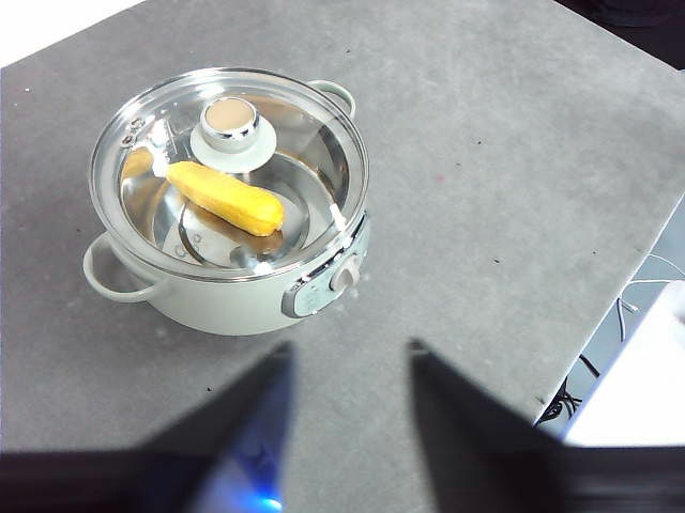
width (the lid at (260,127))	23.8 centimetres
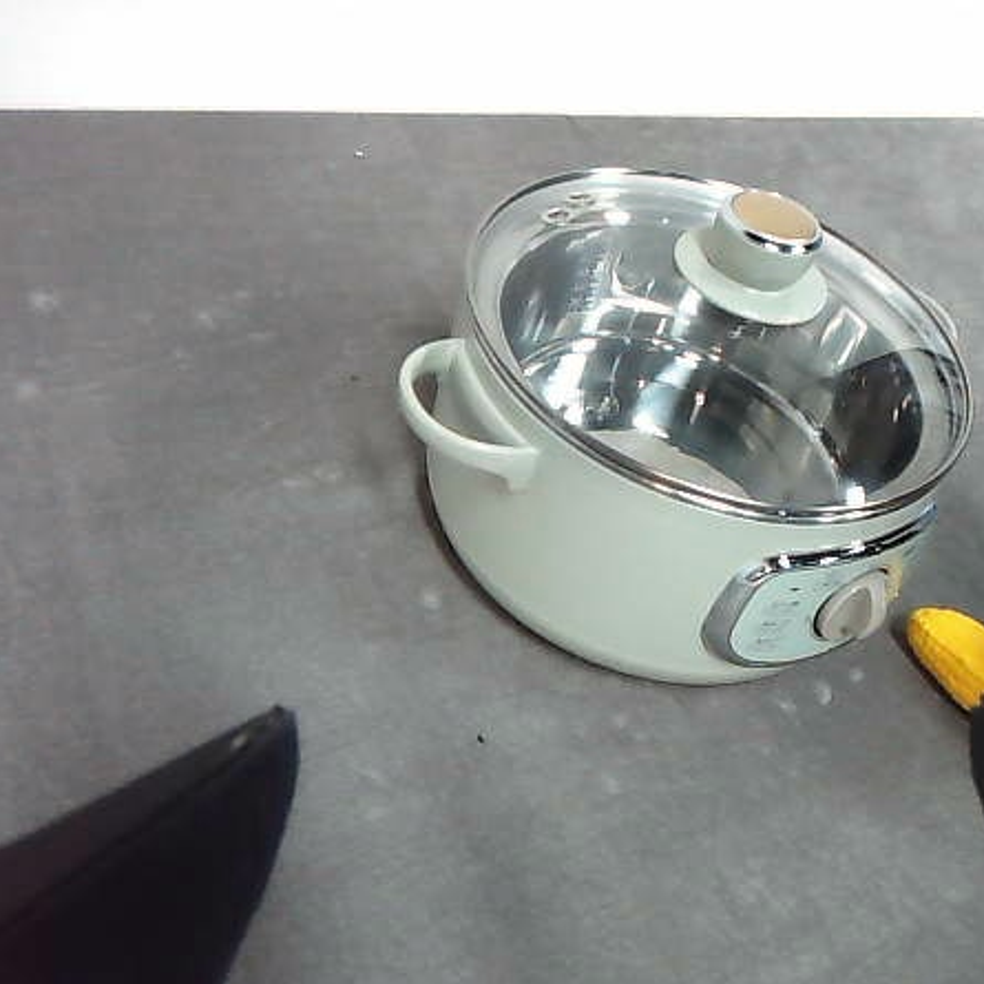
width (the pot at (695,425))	22.0 centimetres
